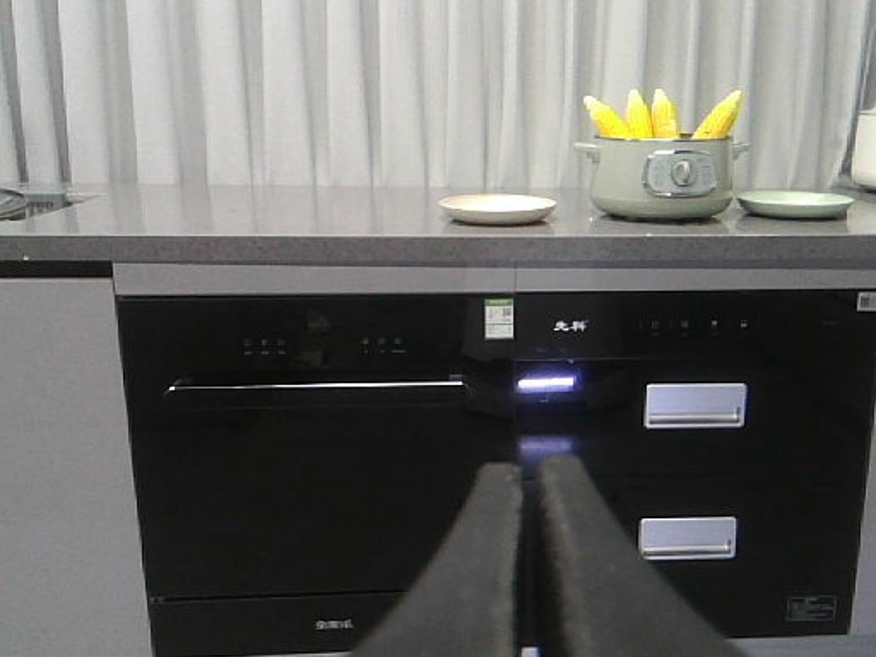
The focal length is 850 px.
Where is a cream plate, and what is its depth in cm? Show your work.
Position in the image: (498, 207)
Endpoints: (442, 210), (553, 210)
Size in the image = 553 − 442 = 111 px
True size ≈ 17.8 cm
Depth = focal length × true size / size in the image = 850 × 17.8 / 111 = 136.3 cm
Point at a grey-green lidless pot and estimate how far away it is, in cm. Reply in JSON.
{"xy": [661, 178], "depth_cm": 133.7}
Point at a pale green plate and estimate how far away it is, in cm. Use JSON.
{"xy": [796, 204], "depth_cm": 142.4}
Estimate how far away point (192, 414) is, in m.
1.281
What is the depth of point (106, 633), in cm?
136.4
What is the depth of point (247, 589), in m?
1.365
